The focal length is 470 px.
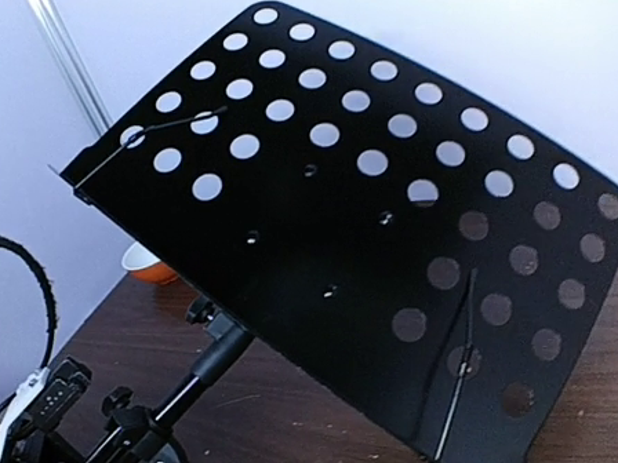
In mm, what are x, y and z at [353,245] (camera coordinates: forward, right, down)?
(279, 27, 9)

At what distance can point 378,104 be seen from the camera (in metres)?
0.32

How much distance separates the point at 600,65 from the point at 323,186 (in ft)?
1.30

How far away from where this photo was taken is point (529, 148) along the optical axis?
30.3 cm

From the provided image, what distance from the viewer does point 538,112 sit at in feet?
1.68

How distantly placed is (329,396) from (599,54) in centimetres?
47.6

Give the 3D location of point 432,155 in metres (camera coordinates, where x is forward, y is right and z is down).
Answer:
(0.303, 0.082, -0.052)

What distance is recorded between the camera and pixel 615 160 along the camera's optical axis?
1.622ft

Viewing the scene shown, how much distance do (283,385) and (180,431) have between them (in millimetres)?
117

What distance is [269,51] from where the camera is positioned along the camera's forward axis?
0.35m

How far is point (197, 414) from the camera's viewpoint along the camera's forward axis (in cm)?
44.3

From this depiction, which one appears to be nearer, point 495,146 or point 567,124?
point 495,146

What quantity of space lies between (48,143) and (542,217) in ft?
2.48

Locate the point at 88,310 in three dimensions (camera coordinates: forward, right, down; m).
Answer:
(0.770, -0.396, 0.139)

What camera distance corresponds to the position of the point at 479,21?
483mm

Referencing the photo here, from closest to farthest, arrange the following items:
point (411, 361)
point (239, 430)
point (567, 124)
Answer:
point (411, 361), point (239, 430), point (567, 124)

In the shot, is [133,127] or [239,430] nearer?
[133,127]

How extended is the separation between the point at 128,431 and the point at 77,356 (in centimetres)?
39.5

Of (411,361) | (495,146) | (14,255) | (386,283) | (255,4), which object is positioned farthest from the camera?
(14,255)

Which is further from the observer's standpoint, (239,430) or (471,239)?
(239,430)

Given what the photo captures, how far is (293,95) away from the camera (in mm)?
329

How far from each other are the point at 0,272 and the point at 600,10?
89.2 centimetres

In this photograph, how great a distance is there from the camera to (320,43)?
1.151 feet
